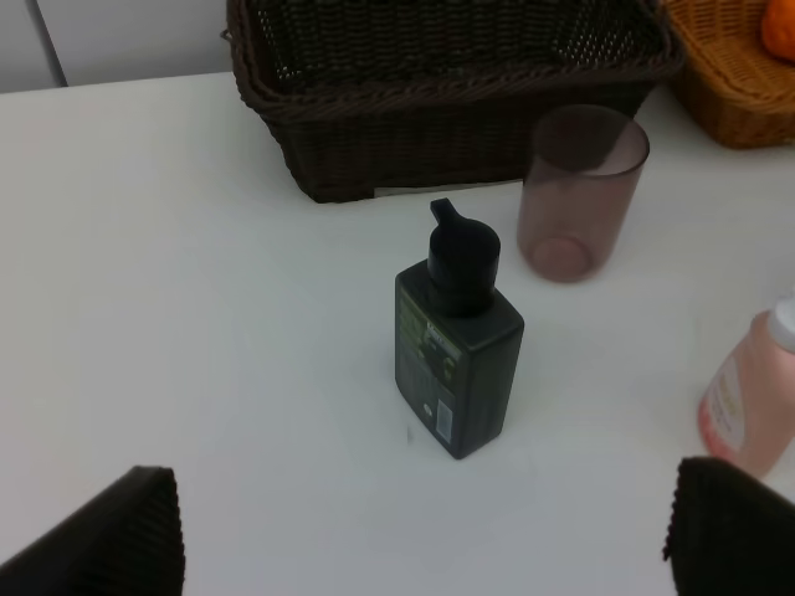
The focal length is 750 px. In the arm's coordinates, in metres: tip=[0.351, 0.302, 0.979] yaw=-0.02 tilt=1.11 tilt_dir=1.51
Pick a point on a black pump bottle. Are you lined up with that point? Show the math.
Black pump bottle: at (456, 352)
Going straight down, the gripper lands: below the image
Gap right in the image ≈ 0.034 m
Gap up in the image ≈ 0.146 m
Image right, in the arm's axes = (cos(yaw), sin(yaw)) = (cos(-0.02), sin(-0.02)) = (1.000, -0.020)
Image up, in the arm's axes = (-sin(yaw), cos(yaw)) = (0.020, 1.000)
Move = gap right × image right + gap up × image up = 0.034 × (1.000, -0.020) + 0.146 × (0.020, 1.000) = (0.037, 0.145) m
New position = tip + move = (0.351, 0.302) + (0.037, 0.145) = (0.388, 0.447) m
Distance to move = √(0.037² + 0.145²) = 0.150 m
Lined up (within 0.02 m)? 0.150 ≥ 0.02, so no
